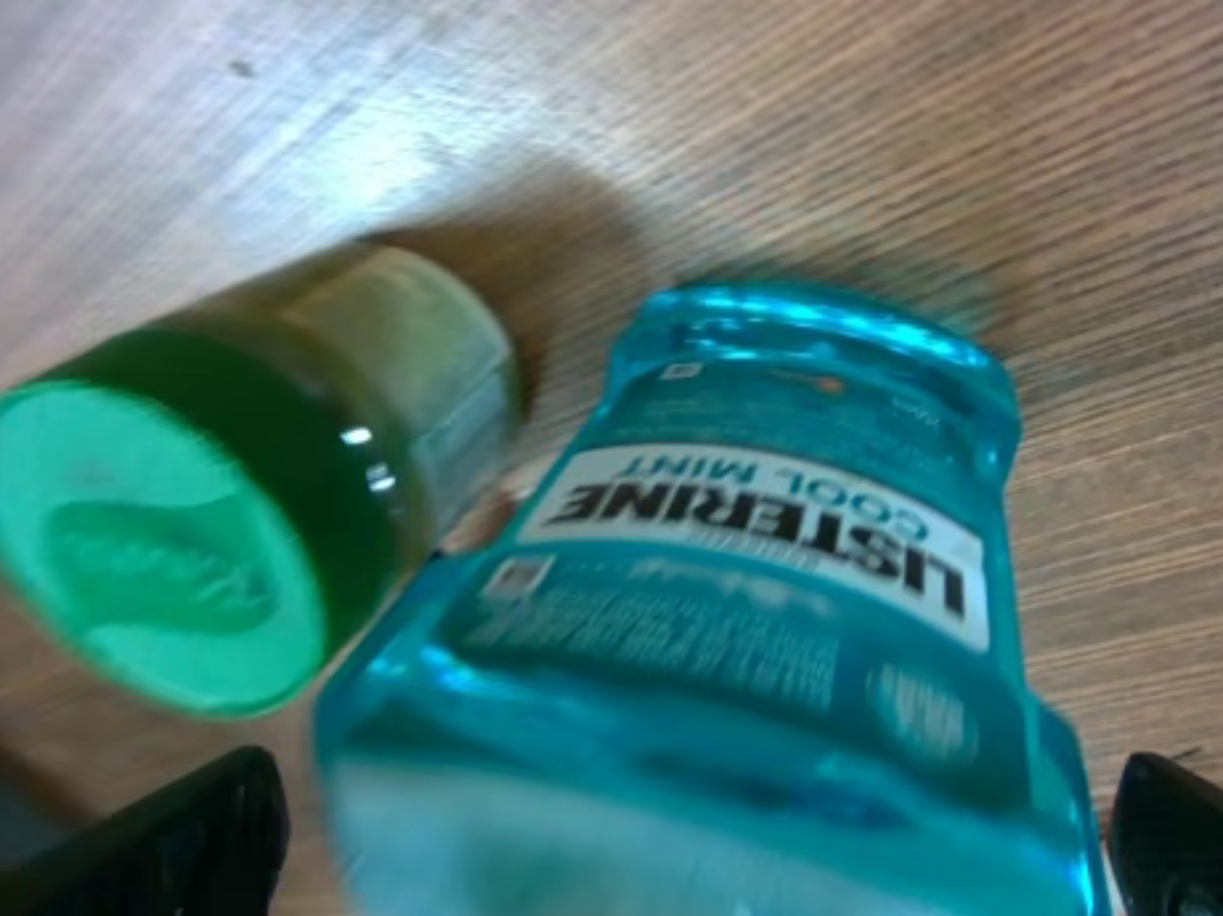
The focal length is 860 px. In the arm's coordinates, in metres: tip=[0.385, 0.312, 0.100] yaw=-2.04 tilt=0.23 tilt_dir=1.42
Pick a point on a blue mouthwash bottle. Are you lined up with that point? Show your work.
Blue mouthwash bottle: at (691, 742)
Where the gripper would land: (810, 398)
Offset right in the image ≈ 0.003 m
Offset up in the image ≈ 0.023 m, ignoring height (the point only appears below the landing spot because of the viewpoint)
Image right, in the arm's axes = (cos(yaw), sin(yaw)) = (cos(-2.04), sin(-2.04)) = (-0.452, -0.892)
Image up, in the arm's axes = (-sin(yaw), cos(yaw)) = (0.892, -0.452)
Move = offset right × image right + offset up × image up = 0.003 × (-0.452, -0.892) + 0.023 × (0.892, -0.452) = (0.019, -0.013) m
New position = tip + move = (0.385, 0.312) + (0.019, -0.013) = (0.404, 0.299) m
Length of the move = √(0.019² + (-0.013)²) = 0.023 m
Lined up (within 0.02 m)? 0.023 ≥ 0.02, so no
